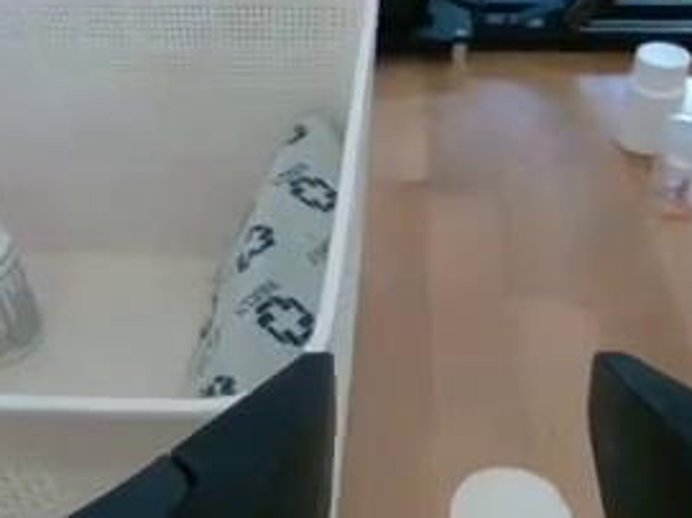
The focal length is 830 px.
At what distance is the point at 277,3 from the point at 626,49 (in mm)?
438

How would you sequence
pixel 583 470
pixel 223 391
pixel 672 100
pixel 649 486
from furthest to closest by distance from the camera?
pixel 672 100, pixel 583 470, pixel 223 391, pixel 649 486

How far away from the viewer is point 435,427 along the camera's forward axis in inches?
16.67

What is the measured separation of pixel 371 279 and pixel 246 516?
44.3 cm

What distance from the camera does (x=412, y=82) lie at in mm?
687

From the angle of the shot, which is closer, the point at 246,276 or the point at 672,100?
the point at 246,276

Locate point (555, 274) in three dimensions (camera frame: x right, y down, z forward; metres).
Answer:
(0.129, 0.009, 0.508)

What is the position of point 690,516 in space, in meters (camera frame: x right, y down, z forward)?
(0.032, 0.024, 0.075)

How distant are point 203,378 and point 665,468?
26.9cm

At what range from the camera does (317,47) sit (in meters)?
0.39

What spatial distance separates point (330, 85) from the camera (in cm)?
40.6

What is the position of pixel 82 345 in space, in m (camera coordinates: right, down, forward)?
(-0.142, 0.047, 0.450)

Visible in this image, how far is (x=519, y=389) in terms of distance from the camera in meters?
0.44

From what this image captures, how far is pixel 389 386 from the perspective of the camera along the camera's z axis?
0.44m

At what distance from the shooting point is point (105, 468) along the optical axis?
0.564ft

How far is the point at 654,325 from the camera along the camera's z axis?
0.47 m

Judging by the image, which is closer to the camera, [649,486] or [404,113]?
[649,486]

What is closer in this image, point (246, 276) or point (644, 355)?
point (246, 276)

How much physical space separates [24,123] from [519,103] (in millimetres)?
382

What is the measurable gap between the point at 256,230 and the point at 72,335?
14.9 cm

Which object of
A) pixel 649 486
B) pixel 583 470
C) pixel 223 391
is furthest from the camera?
pixel 583 470

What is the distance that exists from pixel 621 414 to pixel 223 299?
0.901 ft

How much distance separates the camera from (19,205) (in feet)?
1.56
